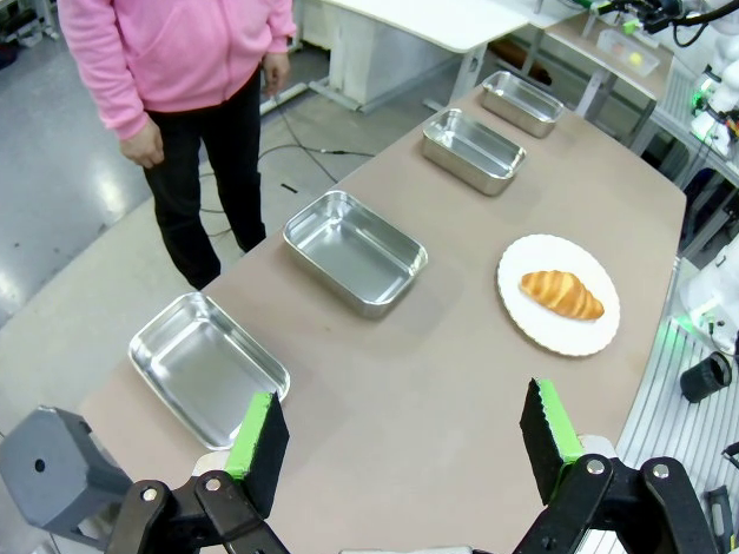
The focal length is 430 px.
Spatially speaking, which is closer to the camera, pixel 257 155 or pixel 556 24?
pixel 257 155

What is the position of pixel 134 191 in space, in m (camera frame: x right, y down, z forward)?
(-1.106, -0.407, 1.784)

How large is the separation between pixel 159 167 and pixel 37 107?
2.22 meters

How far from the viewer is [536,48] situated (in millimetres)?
2312

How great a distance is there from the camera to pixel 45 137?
1934mm

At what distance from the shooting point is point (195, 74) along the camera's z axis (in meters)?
0.73

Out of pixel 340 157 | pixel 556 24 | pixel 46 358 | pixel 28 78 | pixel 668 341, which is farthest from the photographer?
pixel 28 78

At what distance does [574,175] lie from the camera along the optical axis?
830mm

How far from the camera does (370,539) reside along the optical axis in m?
0.42

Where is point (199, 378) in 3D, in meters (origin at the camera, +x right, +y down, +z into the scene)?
(-0.216, 0.129, 0.504)

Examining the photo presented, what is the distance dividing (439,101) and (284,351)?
2292mm

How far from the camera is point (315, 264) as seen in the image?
1.831ft

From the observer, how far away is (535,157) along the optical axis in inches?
33.08

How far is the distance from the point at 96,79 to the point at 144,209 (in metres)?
1.25

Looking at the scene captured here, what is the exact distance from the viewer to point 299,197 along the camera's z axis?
1.88 metres

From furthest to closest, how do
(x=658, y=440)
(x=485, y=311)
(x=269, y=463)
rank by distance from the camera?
(x=658, y=440) → (x=485, y=311) → (x=269, y=463)

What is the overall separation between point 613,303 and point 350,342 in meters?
0.44

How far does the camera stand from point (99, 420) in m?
0.45

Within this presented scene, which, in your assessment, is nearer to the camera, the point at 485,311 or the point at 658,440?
the point at 485,311

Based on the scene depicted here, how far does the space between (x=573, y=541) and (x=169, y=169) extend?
1101 millimetres

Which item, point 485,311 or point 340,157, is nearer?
point 485,311

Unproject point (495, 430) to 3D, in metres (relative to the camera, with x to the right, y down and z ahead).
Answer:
(0.164, 0.200, 0.516)

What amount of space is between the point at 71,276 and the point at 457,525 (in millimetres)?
1752
